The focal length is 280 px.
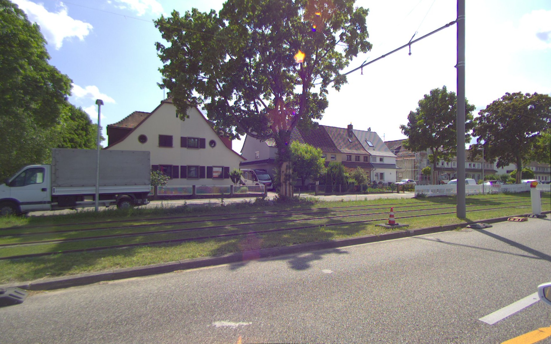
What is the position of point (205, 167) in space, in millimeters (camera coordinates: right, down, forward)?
(-7462, -661, 29007)

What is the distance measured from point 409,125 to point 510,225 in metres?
19.1

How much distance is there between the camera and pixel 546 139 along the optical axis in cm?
4216

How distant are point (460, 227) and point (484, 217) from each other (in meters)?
2.20

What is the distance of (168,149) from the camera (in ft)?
89.3

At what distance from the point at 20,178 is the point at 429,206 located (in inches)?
737

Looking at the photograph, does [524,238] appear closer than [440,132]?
Yes

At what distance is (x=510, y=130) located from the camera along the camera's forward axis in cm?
3245

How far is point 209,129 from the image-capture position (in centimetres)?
2928

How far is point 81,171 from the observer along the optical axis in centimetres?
1223

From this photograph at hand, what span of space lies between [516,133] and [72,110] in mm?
57393

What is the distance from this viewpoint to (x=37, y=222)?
31.2ft

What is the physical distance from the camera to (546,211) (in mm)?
13109

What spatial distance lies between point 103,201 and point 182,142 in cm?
1573

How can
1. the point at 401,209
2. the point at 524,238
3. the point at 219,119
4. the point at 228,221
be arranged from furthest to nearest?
the point at 219,119
the point at 401,209
the point at 228,221
the point at 524,238

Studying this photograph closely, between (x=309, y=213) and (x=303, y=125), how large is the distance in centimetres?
884

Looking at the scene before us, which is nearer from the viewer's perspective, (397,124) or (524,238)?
(524,238)

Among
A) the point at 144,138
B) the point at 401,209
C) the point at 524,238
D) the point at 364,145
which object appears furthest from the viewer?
the point at 364,145

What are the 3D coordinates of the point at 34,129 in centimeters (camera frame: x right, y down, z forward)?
(-1592, -279, 1849)

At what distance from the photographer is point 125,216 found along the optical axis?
10.9 m

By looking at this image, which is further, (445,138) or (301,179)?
(301,179)

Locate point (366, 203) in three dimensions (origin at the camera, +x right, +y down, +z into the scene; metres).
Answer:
(5.22, 1.68, 16.61)

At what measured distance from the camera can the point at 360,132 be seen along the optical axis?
51.5m
